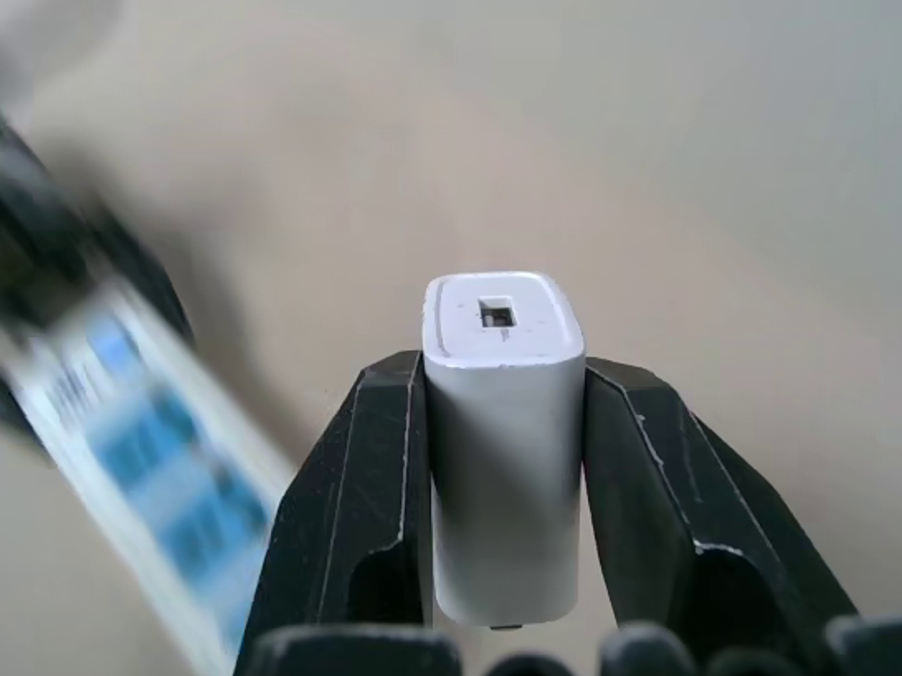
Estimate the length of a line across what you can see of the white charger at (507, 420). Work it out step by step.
Physical size: about 5.3 cm
Edge pixels: (500, 274), (518, 623)
Size in pixels = sqrt((518 - 500)^2 + (623 - 274)^2) = 349 px
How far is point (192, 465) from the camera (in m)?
0.238
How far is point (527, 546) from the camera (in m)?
0.093
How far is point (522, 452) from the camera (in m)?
0.087
